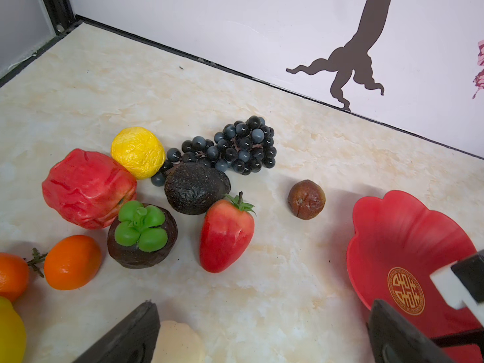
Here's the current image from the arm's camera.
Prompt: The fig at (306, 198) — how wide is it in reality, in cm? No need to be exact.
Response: 5 cm

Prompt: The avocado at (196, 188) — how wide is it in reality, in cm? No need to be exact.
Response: 6 cm

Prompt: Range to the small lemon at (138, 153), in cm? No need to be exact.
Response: 24 cm

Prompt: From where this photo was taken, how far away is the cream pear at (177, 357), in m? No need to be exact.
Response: 0.16 m

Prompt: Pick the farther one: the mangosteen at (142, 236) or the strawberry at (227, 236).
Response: the strawberry

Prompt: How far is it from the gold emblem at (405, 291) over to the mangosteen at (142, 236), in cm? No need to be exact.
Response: 34 cm

